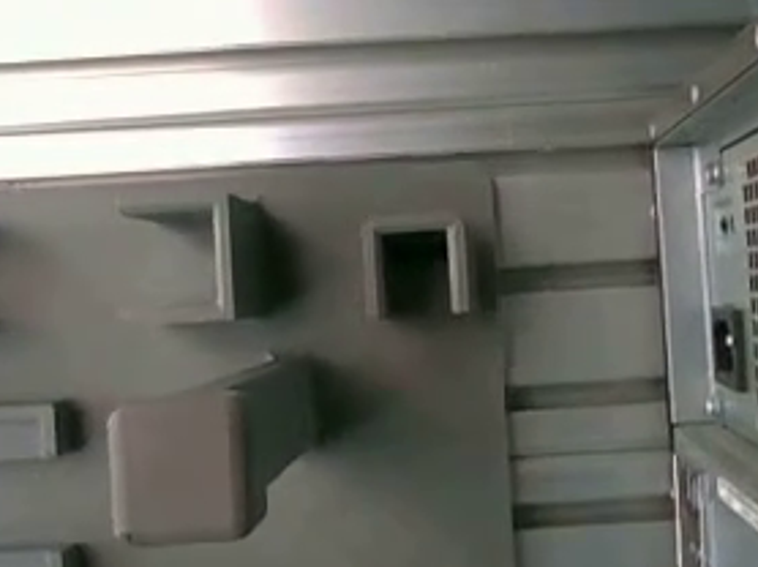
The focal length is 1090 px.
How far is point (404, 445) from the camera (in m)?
0.358
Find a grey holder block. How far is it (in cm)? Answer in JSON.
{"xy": [200, 453], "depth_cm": 21.9}
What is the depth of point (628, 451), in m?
0.365
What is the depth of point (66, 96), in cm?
36.6
